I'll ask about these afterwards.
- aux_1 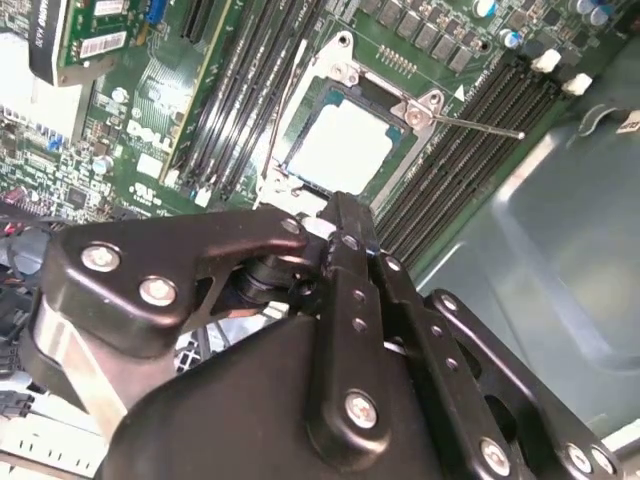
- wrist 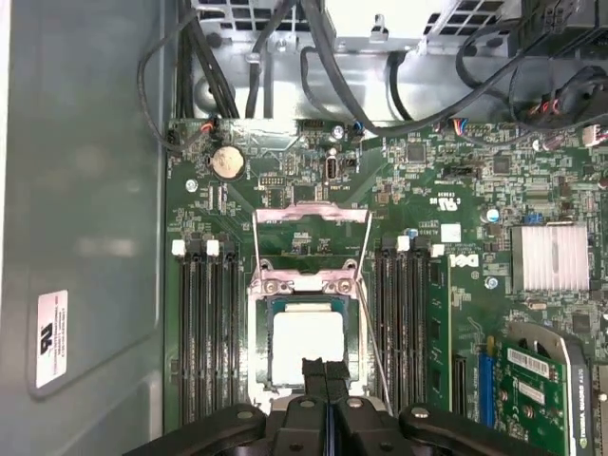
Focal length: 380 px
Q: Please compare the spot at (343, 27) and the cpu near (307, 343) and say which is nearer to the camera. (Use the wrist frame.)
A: The spot at (343, 27).
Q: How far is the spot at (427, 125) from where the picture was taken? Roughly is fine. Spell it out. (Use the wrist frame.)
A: Twenty-five centimetres.
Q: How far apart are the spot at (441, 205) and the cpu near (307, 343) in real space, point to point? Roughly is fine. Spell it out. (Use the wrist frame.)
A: Twelve centimetres.
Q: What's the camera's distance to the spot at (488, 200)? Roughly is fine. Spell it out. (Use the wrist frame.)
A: Twenty-five centimetres.
